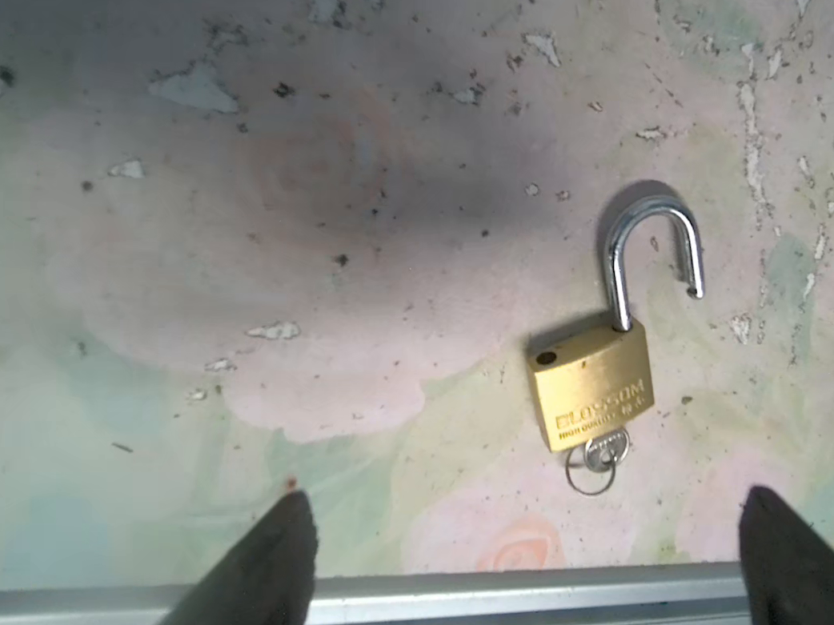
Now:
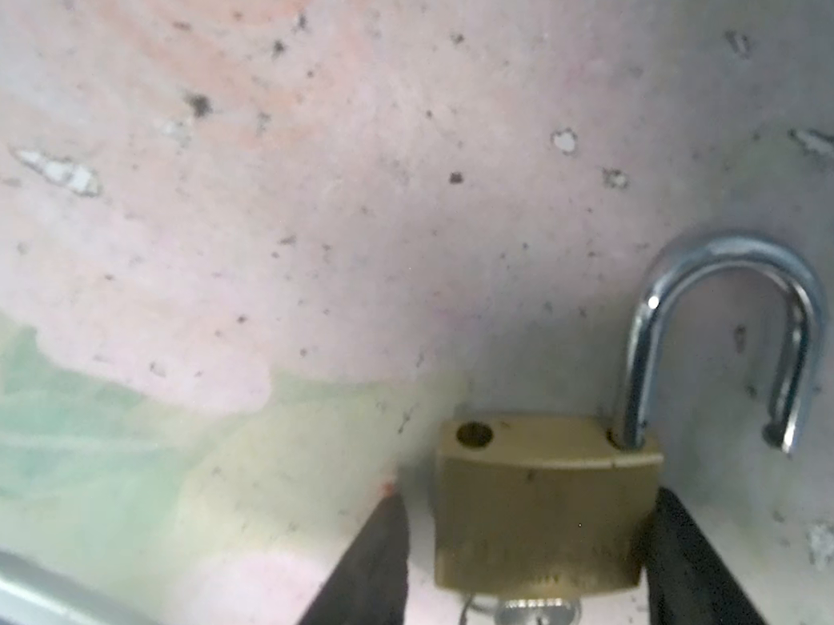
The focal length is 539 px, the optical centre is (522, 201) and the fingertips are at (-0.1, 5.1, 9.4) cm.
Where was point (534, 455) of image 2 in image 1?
[580, 354]
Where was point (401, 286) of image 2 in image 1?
[475, 302]
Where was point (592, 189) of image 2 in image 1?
[554, 206]
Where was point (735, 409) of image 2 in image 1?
[668, 280]
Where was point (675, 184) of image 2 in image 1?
[593, 184]
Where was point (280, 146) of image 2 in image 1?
[390, 260]
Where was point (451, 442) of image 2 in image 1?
[536, 367]
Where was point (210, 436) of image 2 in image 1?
[398, 440]
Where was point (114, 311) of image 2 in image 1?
[324, 395]
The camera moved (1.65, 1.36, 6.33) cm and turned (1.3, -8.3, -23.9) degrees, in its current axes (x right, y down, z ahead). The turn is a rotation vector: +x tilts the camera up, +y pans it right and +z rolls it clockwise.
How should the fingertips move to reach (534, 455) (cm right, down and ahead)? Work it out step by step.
In image 1: (580, 354)
Lens distortion: small
With the camera's turn undone = (580, 354) rotated by (-1.3, 8.3, 23.9) degrees = (587, 397)
Parallax in y = 397 - 455 = -58 px
Pixels from centre = 397 - 201 = 196 px
Depth = (focal length · move down - pixels from centre · move ahead) / parallax = (539 · 1.36 - 196 · 6.33) / (-58) = (733.04 - 1240.68) / (-58) = -507.64 / (-58) = 8.8 cm
Right of the camera ≈ 0.2 cm
Down from the camera ≈ 3.8 cm
Offset = (right, down, depth) - fingertips = (0.2, 3.8, 8.8) - (-0.1, 5.1, 9.4) = (0.3, -1.3, -0.6) cm
If I closed now, would that point be between the fingertips? maybe
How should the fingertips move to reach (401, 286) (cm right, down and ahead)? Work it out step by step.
In image 1: (475, 302)
Lens distortion: small
With the camera's turn undone = (475, 302) rotated by (-1.3, 8.3, 23.9) degrees = (512, 302)
Parallax in x = 512 - 401 = 111 px
Pixels from centre = 512 - 522 = -10 px
Depth = (focal length · move right - pixels from centre · move ahead) / parallax = (539 · 1.65 - (-10) · 6.33) / 111 = (889.35 - (-63.3)) / 111 = 952.65 / 111 = 8.6 cm
Right of the camera ≈ -1.9 cm
Down from the camera ≈ 1.2 cm
Offset = (right, down, depth) - fingertips = (-1.9, 1.2, 8.6) - (-0.1, 5.1, 9.4) = (-1.8, -3.9, -0.8) cm
If I closed now, would that point be between the fingertips? no
